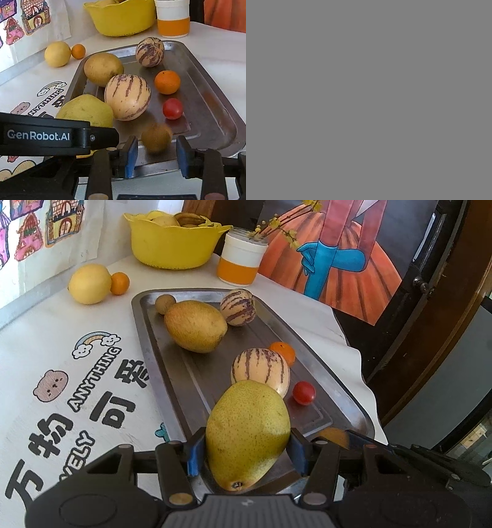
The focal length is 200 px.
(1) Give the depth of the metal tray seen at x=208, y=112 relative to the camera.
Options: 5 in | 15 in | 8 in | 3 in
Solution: 8 in
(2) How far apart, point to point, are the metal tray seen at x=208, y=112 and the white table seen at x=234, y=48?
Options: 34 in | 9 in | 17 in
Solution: 9 in
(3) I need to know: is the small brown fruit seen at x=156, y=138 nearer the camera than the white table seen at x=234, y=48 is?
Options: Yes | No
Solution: Yes
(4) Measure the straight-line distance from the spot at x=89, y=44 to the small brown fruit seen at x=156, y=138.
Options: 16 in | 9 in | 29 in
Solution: 16 in
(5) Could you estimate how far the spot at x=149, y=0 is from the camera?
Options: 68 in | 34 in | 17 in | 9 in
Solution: 17 in
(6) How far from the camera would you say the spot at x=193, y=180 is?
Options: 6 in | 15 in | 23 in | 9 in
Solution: 6 in
